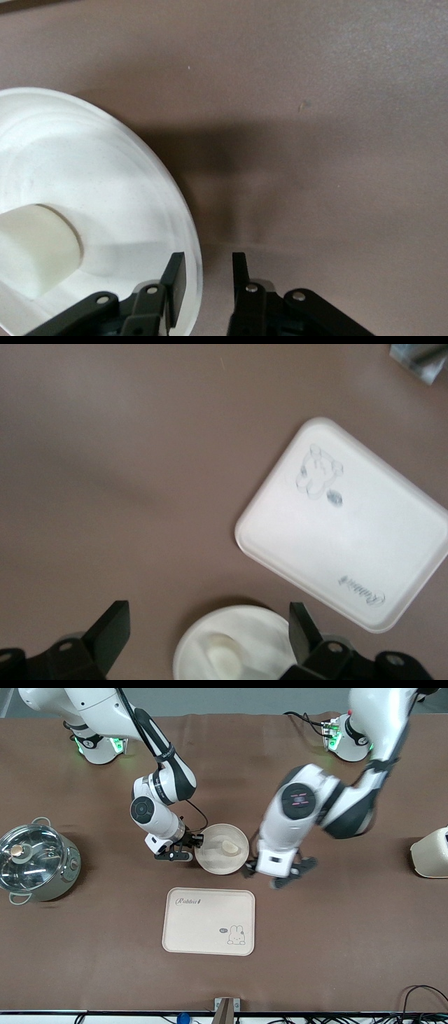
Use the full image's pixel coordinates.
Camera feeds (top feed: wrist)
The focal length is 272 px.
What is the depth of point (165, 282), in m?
0.126
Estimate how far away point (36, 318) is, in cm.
22.1
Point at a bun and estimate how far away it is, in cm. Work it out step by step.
Position in the image: (36, 246)
Edge pixels: (41, 205), (41, 295)
Size in pixels = 295 − 205 = 90 px
True size ≈ 6.1 cm
Distance = focal length × true size ÷ size in pixels = 272 × 6.1 ÷ 90 = 18.4 cm
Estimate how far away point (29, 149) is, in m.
0.185
